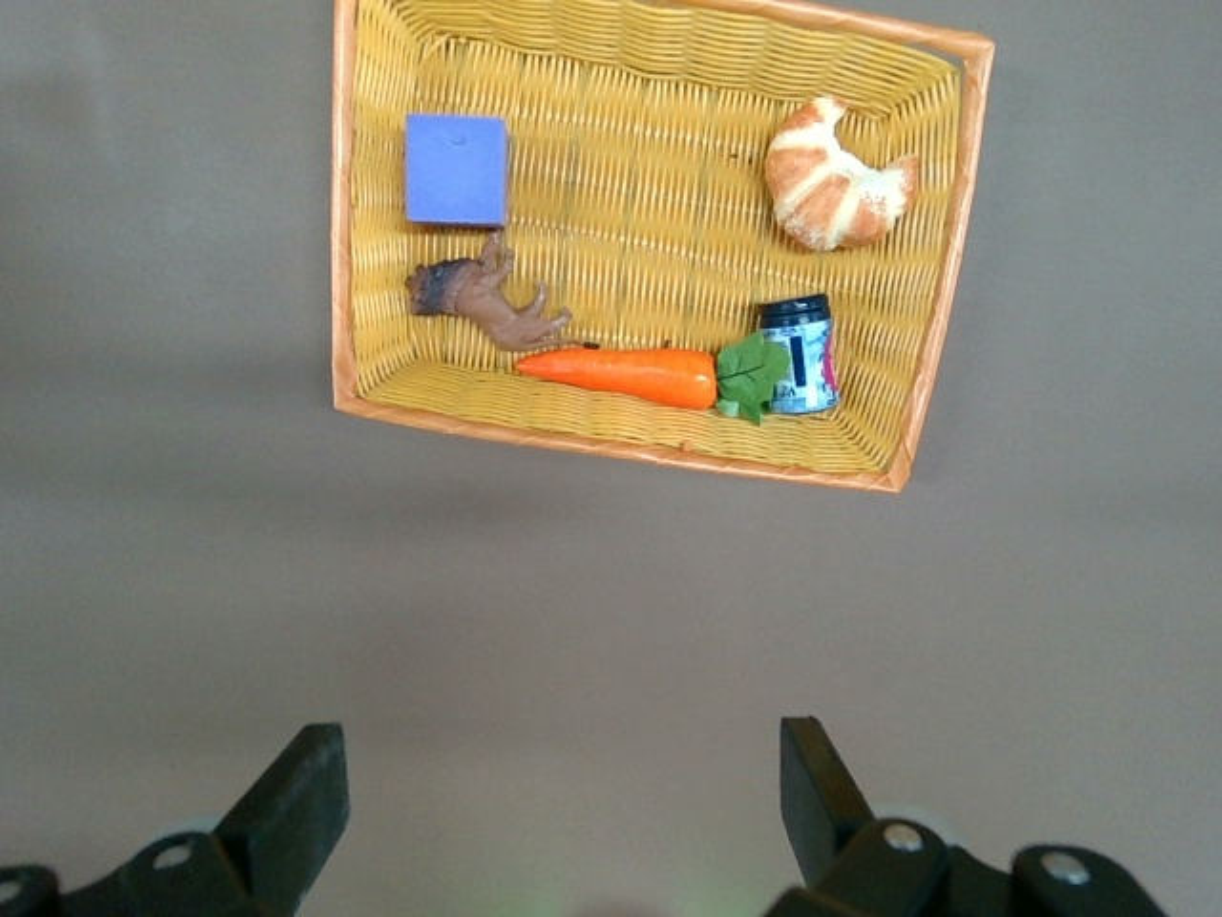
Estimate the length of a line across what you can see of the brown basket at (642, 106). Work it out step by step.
Real size ≈ 39.6 cm
Edge pixels: (333, 181), (958, 261)
Size in the image = √((958 - 333)² + (261 - 181)²) = 630 px
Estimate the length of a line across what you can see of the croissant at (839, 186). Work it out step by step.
Real size ≈ 9.5 cm
Edge pixels: (774, 139), (892, 224)
Size in the image = √((892 - 774)² + (224 - 139)²) = 145 px
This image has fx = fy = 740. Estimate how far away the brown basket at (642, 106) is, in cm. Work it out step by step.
Distance = focal length · real size / size in the image = 740 · 39.6 / 630 = 46.5 cm
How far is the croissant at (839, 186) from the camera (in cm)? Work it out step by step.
Distance = focal length · real size / size in the image = 740 · 9.5 / 145 = 48.5 cm
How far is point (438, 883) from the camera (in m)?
0.647
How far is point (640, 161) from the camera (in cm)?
51.3
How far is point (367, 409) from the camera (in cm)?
48.7
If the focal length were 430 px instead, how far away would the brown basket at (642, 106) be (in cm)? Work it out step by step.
Distance = focal length · real size / size in the image = 430 · 39.6 / 630 = 27.0 cm
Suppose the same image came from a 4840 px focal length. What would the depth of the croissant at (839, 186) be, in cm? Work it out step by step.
Distance = focal length · real size / size in the image = 4840 · 9.5 / 145 = 317.1 cm
